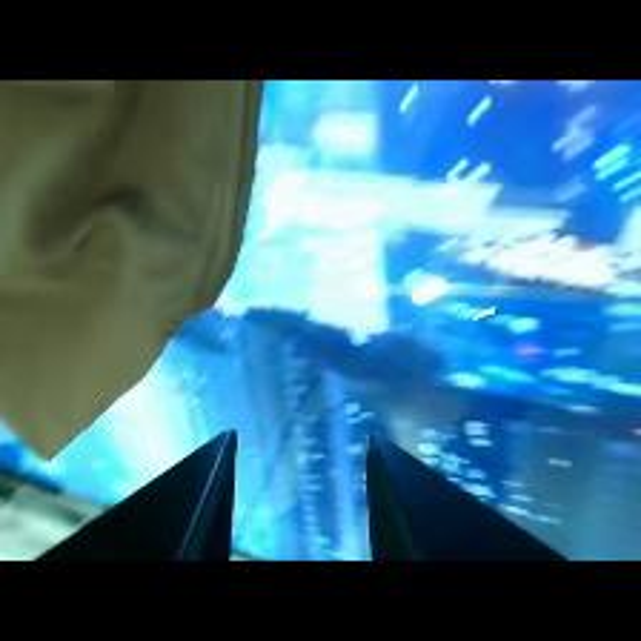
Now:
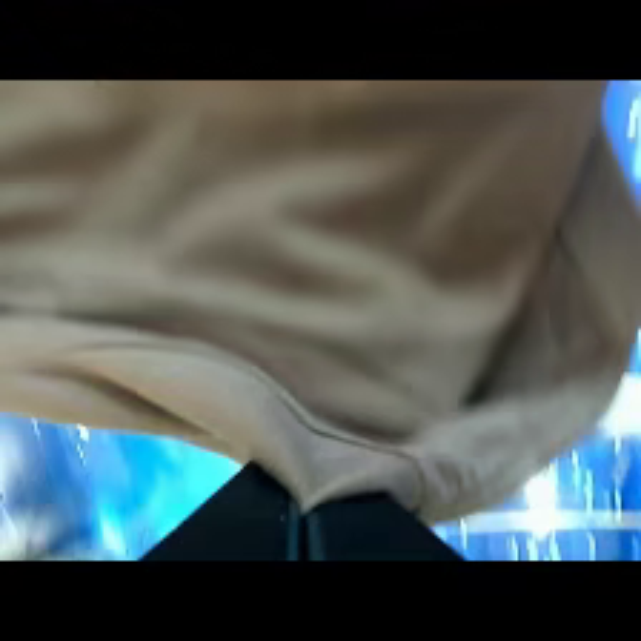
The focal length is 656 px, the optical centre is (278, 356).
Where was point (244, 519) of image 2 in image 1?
on the gripper
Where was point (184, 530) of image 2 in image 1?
on the gripper
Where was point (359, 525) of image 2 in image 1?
on the gripper
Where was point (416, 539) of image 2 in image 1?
on the gripper
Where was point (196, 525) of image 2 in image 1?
on the gripper
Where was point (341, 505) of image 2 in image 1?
on the gripper
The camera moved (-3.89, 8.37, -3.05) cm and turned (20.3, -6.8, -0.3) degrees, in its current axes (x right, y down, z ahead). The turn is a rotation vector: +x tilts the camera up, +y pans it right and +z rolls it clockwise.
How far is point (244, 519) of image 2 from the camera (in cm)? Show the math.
Match in image 1: it moves with the camera, so can't triangulate
Depth: about 11.5 cm
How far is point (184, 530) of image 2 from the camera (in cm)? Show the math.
Match in image 1: it moves with the camera, so can't triangulate
Depth: about 11.1 cm
